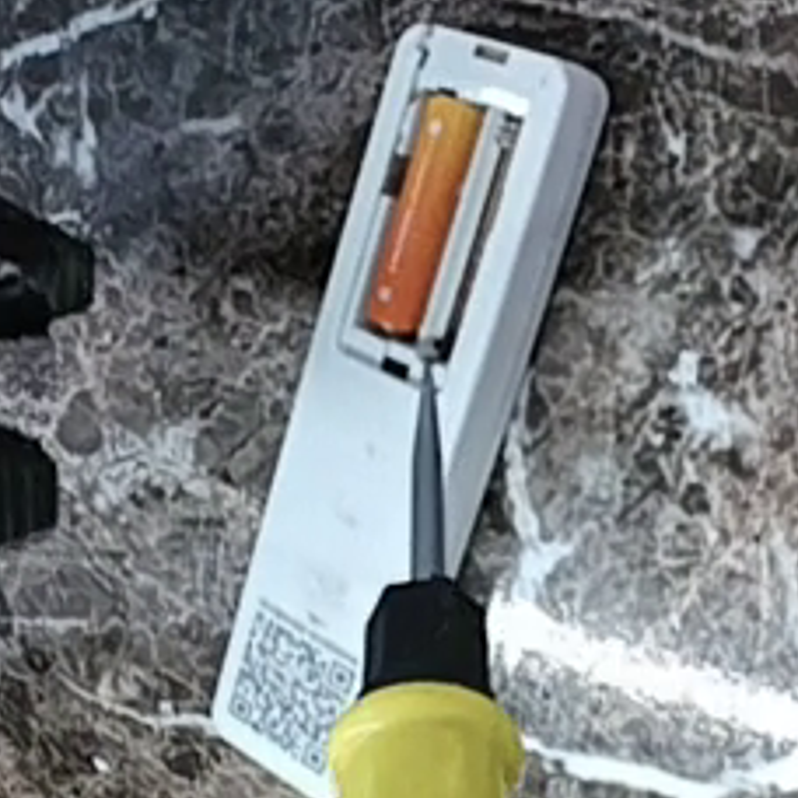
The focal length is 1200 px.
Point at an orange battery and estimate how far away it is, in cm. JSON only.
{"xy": [453, 127], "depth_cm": 20.5}
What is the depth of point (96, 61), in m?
0.279
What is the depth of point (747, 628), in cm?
20.0
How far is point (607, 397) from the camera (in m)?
0.213
